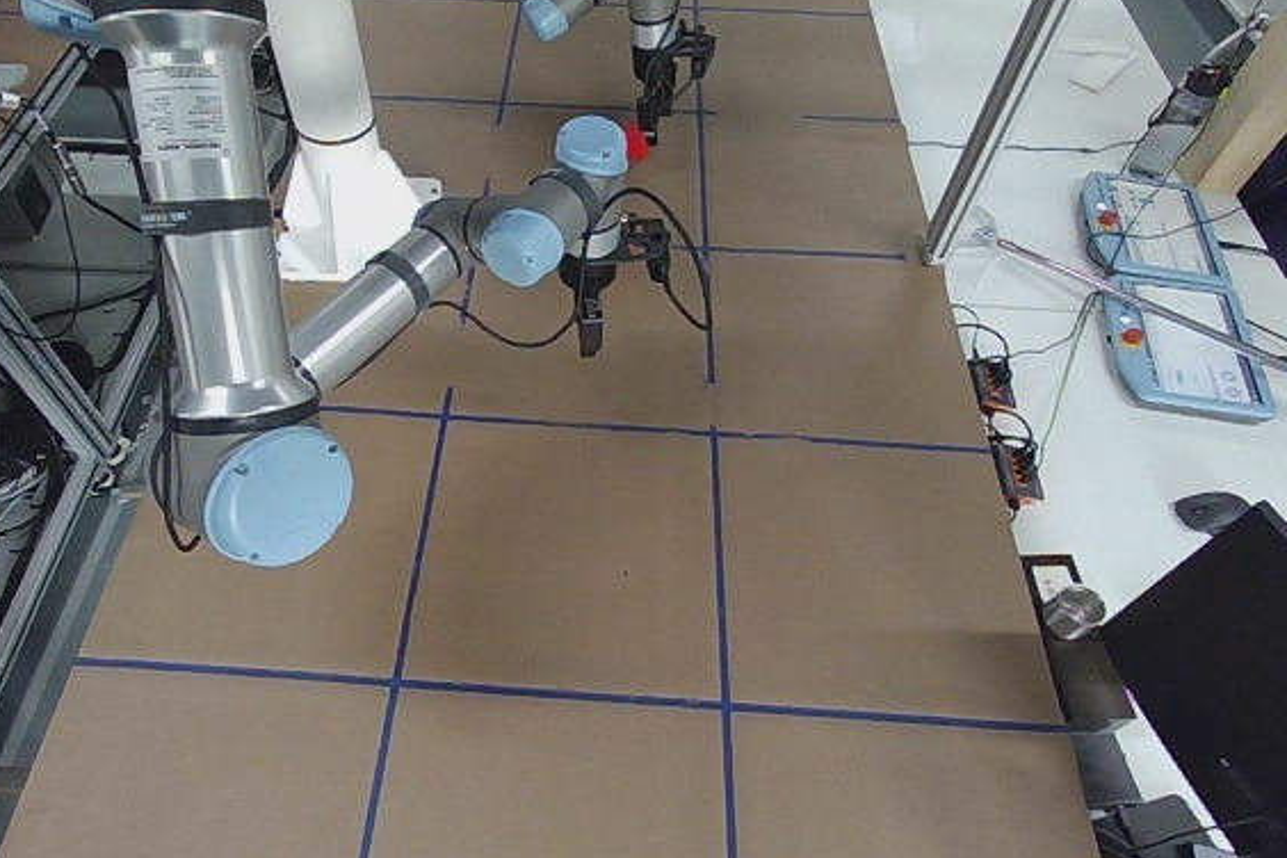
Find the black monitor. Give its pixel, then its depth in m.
(1199, 662), 0.860 m
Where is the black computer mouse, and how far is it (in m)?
(1212, 512), 1.256 m
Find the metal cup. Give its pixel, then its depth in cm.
(1069, 612), 108.6 cm
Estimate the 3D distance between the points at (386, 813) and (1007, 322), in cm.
130.6
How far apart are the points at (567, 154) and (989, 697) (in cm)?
80.3
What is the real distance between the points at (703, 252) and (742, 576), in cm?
62.2
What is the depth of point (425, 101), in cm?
171.0
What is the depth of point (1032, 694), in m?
1.014
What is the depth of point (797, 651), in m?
1.046
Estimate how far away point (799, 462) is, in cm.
121.2
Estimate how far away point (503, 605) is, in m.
1.080
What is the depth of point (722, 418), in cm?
125.7
